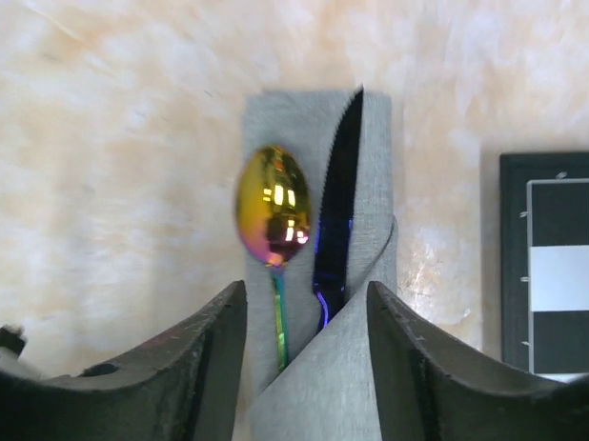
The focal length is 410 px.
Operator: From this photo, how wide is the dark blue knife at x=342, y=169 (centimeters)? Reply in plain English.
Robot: The width of the dark blue knife at x=342, y=169 is 1.8 cm.
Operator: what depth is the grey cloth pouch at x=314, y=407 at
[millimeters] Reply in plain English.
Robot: Along the camera's viewing axis, the grey cloth pouch at x=314, y=407 is 226 mm out.
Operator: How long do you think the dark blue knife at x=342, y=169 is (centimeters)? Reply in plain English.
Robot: Judging from the image, the dark blue knife at x=342, y=169 is about 12.0 cm long.
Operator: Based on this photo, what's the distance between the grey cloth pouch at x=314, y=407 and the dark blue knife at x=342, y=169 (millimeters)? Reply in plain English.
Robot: The grey cloth pouch at x=314, y=407 and the dark blue knife at x=342, y=169 sit about 133 mm from each other.
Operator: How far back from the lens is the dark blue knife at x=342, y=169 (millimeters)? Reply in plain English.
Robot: The camera sees the dark blue knife at x=342, y=169 at a depth of 232 mm.
